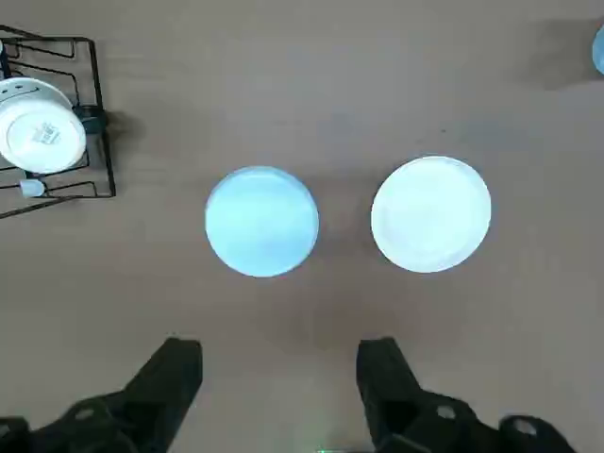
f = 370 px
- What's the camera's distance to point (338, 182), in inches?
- Point (338, 182) sits about 22.3in away.
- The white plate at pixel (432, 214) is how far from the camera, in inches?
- Maybe 22.7in.
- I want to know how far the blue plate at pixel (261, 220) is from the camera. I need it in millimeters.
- Around 558mm.
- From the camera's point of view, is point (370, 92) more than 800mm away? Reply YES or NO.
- NO
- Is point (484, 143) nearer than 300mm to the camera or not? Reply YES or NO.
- NO
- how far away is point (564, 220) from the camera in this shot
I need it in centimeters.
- It's 57.9cm away.
